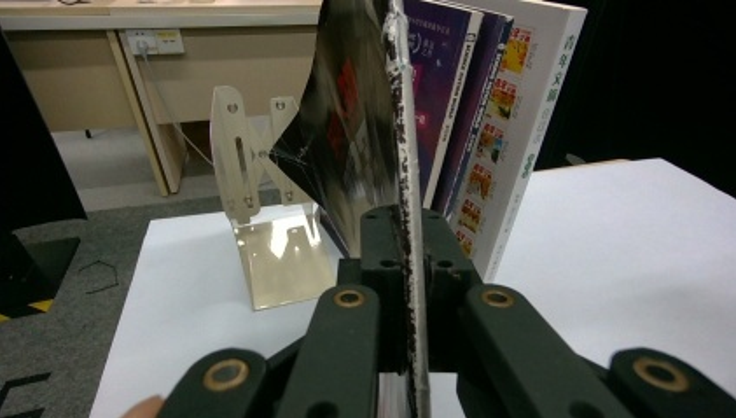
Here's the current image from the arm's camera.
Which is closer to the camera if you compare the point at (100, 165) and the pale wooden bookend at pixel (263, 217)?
The pale wooden bookend at pixel (263, 217)
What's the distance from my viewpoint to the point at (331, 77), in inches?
6.4 inches
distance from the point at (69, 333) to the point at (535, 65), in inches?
53.8 inches
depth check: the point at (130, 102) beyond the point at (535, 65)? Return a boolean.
True
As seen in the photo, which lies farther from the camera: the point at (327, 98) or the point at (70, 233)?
The point at (70, 233)
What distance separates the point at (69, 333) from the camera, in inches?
42.9 inches
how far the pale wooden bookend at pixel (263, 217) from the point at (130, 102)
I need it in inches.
50.1 inches
